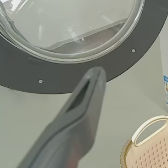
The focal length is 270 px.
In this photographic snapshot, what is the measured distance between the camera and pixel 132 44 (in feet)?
1.816

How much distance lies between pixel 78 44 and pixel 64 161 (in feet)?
1.496

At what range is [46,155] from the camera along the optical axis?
71 millimetres

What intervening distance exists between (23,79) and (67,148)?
481 mm

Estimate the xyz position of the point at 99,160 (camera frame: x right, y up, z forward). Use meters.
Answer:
(0.041, -0.195, 0.728)

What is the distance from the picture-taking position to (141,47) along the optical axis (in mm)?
567

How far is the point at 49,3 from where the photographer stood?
466mm

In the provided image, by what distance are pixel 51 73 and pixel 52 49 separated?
0.212 ft

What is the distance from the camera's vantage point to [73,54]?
1.533 ft

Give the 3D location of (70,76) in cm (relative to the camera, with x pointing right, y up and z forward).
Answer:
(-2.6, 1.6, 56.1)

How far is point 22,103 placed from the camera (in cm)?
100.9

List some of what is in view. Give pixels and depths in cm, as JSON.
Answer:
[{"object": "cream basket", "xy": [152, 161], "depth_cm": 59.7}]

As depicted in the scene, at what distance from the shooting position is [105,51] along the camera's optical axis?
47.0cm

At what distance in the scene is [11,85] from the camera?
0.541m
